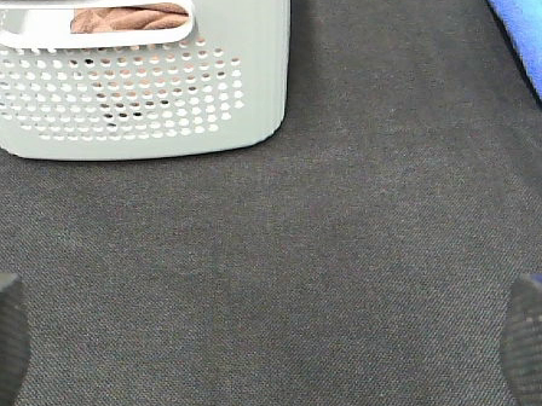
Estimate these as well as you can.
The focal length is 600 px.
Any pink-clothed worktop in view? No.
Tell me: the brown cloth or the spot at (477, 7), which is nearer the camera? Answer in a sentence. In this photo, of the brown cloth and the spot at (477, 7), the one closer to the camera is the brown cloth.
